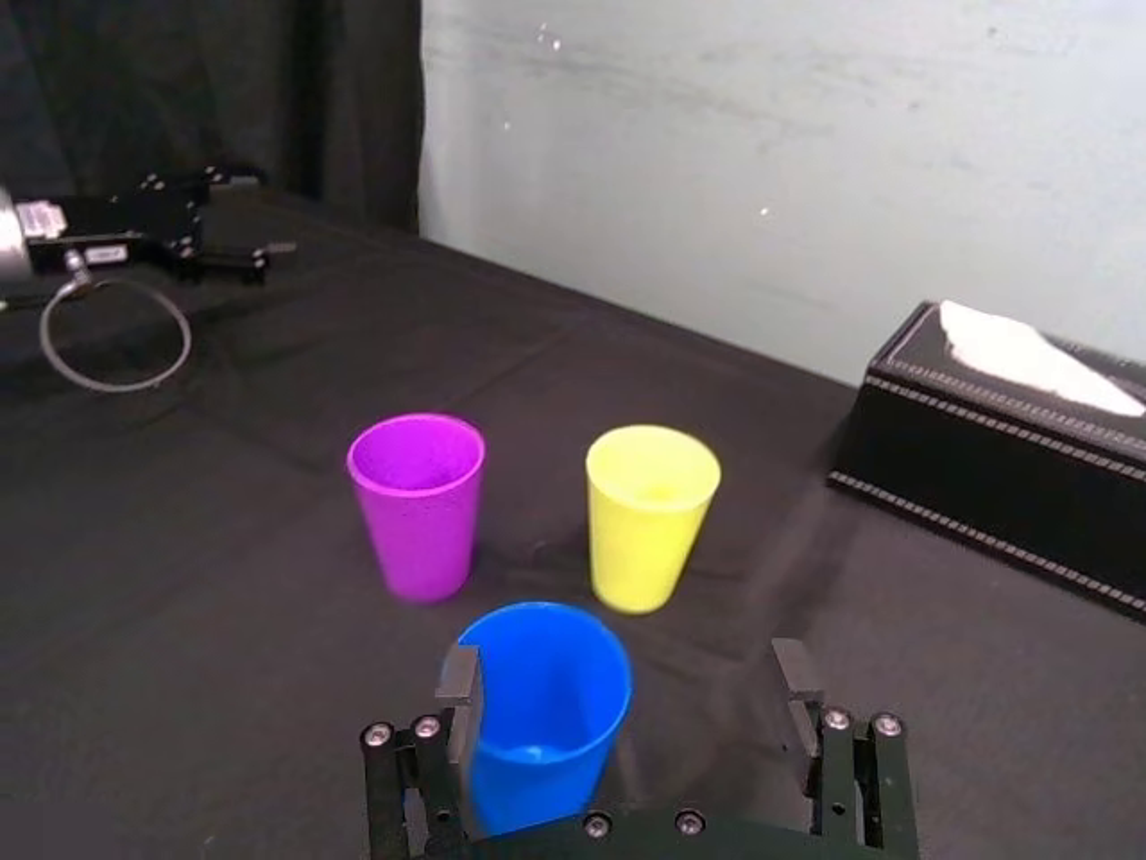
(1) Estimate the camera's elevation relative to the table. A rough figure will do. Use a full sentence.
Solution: The camera is 0.29 m above the table.
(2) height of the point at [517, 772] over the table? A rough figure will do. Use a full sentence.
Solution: Relative to the table, the height of the point at [517, 772] is 0.07 m.
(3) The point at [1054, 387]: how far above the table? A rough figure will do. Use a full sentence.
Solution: Measured up from the table, the point at [1054, 387] is at 0.10 m.
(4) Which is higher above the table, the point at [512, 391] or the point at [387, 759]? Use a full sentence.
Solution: Of the point at [512, 391] and the point at [387, 759], the point at [387, 759] is higher.
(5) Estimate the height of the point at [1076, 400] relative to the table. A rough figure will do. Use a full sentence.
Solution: Measured up from the table, the point at [1076, 400] is at 0.10 m.
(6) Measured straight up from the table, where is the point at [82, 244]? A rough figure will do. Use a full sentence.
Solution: The point at [82, 244] is 0.12 m above the table.
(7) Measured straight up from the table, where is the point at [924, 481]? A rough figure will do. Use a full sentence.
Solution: The point at [924, 481] is 0.03 m above the table.
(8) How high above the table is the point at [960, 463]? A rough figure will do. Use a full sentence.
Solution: Measured up from the table, the point at [960, 463] is at 0.05 m.
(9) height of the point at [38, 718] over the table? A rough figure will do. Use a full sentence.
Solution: The point at [38, 718] is 0.00 m above the table.
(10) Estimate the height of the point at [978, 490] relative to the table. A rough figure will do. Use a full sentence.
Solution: Measured up from the table, the point at [978, 490] is at 0.04 m.
